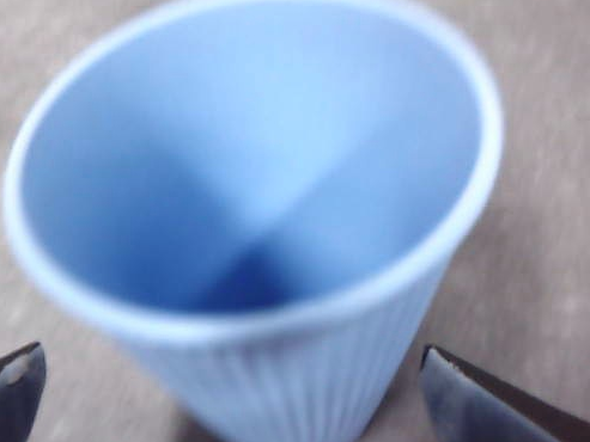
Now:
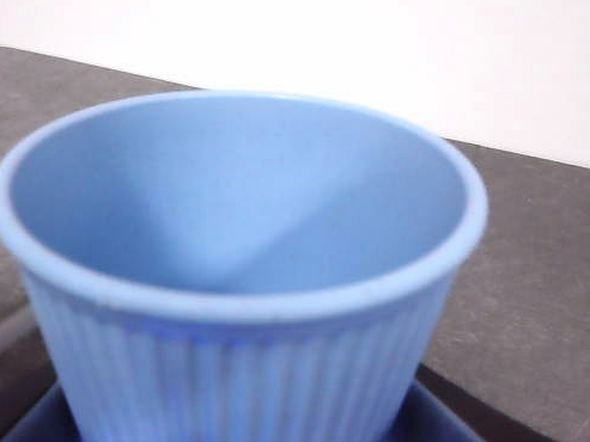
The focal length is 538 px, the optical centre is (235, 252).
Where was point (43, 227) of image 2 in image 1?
moved
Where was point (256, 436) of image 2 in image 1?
moved
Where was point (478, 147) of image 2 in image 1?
out of view
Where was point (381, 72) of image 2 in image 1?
out of view
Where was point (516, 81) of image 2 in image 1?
out of view
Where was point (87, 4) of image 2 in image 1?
out of view
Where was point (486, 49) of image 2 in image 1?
out of view
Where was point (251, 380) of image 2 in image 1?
moved
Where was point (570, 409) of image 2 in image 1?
out of view
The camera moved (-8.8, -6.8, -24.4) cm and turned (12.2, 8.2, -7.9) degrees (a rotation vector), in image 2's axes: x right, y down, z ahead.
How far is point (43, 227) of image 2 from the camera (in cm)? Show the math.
Match in image 1: it moved, so can't triangulate
Depth: about 9.2 cm
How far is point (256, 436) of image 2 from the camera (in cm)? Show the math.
Match in image 1: it moved, so can't triangulate
Depth: about 7.0 cm
